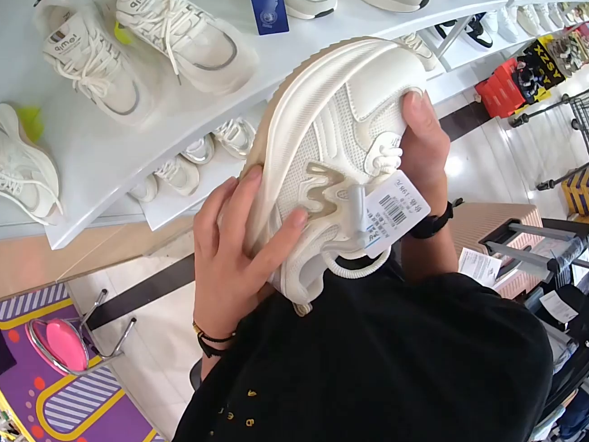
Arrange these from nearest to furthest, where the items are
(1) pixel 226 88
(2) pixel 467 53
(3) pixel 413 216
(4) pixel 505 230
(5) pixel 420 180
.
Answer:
(3) pixel 413 216, (5) pixel 420 180, (1) pixel 226 88, (2) pixel 467 53, (4) pixel 505 230

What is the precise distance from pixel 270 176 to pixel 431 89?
1.531 metres

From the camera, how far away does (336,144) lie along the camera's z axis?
19.1cm

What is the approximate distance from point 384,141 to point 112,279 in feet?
5.784

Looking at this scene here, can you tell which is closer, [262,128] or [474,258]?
[262,128]

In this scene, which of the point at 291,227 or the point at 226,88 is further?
the point at 226,88

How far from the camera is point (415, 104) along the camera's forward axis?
0.572 feet

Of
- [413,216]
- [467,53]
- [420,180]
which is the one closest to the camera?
[413,216]

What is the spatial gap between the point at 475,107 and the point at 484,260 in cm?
119.1

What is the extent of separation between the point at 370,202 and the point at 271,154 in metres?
0.084

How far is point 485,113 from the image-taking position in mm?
1397

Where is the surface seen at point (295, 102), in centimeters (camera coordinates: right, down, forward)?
(0.2, -8.5, 18.7)

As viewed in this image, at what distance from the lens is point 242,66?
0.282m

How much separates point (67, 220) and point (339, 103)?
46.6 cm

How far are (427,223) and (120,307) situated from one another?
1.797 metres

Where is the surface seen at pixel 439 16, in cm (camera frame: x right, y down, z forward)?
(25.5, -34.1, 32.3)

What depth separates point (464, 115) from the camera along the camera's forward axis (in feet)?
4.763

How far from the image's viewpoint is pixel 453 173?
4.489ft

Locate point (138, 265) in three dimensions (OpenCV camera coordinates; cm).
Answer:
(-89.0, 25.5, 140.0)

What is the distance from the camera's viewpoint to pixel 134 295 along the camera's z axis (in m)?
1.444

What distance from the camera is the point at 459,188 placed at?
1.389 metres

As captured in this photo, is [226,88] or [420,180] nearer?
[420,180]

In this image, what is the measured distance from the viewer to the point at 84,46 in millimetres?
194
